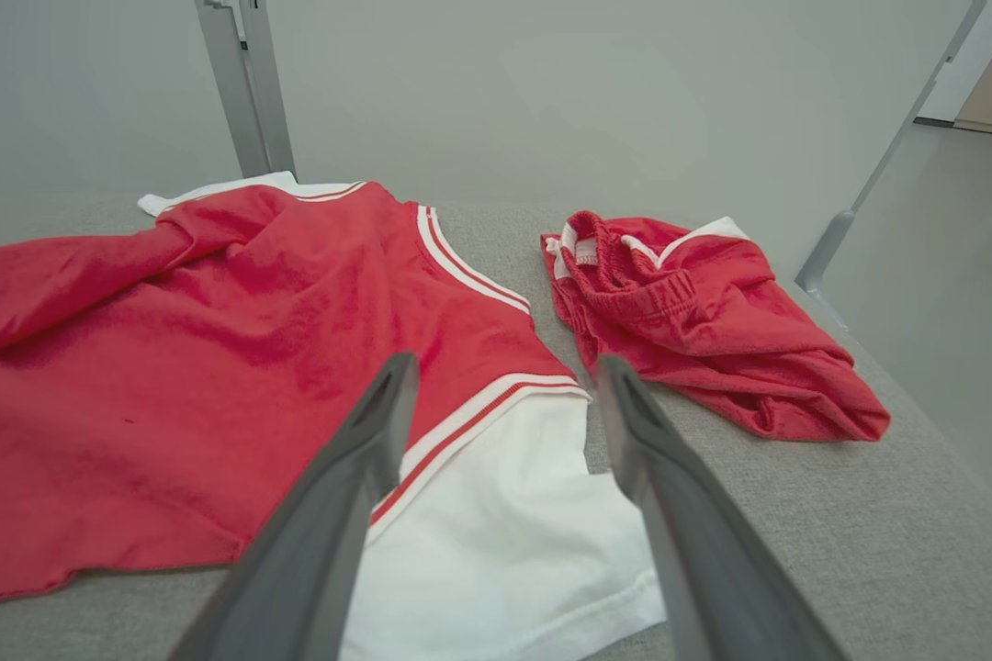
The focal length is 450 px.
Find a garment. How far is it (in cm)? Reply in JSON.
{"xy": [670, 299], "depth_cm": 21.2}
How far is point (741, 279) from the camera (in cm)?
28.9
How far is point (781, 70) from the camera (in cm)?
62.8
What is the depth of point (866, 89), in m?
0.655
